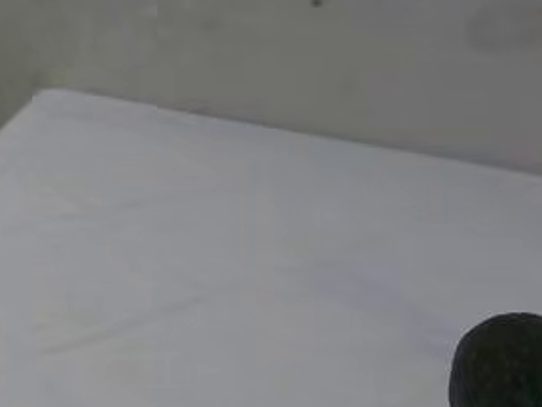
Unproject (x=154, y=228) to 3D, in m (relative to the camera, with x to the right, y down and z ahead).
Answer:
(-0.069, 0.015, 0.455)

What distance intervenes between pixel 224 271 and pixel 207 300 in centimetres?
3.9

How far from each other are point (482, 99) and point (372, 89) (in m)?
0.126

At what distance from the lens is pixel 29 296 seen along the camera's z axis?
13.59 inches

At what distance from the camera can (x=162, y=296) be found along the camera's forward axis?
0.374 meters

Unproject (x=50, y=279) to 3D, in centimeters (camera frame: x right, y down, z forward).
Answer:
(-10.8, 3.7, 36.6)

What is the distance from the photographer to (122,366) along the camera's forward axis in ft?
1.009

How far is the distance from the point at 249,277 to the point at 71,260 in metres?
0.096

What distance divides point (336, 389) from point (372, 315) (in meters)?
0.082

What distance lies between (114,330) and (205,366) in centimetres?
4.5

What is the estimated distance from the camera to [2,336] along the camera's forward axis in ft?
1.014

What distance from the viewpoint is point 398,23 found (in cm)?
88.5

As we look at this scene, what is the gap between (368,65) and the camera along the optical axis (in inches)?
34.82

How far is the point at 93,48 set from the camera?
2.686 feet

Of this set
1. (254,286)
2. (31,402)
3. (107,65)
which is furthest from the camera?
(107,65)

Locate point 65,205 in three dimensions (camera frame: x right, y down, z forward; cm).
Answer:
(-12.6, 0.1, 46.2)

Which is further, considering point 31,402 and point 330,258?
point 330,258

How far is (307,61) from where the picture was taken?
2.853 feet

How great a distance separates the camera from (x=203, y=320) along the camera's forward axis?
36.0 cm

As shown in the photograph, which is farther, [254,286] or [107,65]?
[107,65]

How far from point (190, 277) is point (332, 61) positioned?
52.2 centimetres

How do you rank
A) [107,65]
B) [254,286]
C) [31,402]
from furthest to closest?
[107,65]
[254,286]
[31,402]
